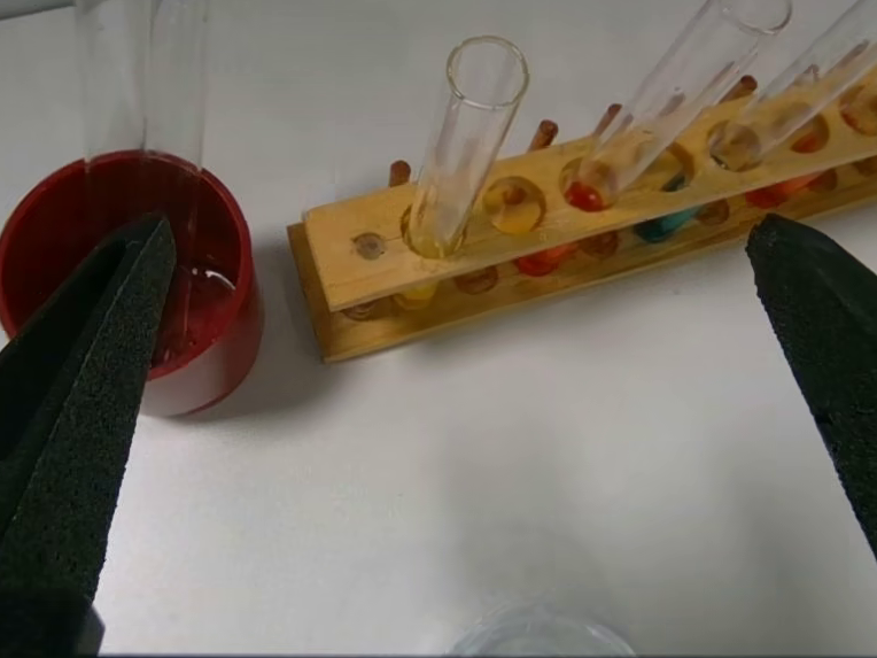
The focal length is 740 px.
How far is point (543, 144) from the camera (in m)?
0.29
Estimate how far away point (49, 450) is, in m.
0.08
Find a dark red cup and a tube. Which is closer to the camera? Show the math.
Dark red cup: pixel (84, 201), depth ≈ 26.5 cm
Tube: pixel (743, 17), depth ≈ 17.4 cm
Comparison: 17.4 < 26.5
Closer to the camera: tube
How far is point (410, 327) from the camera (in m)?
0.32
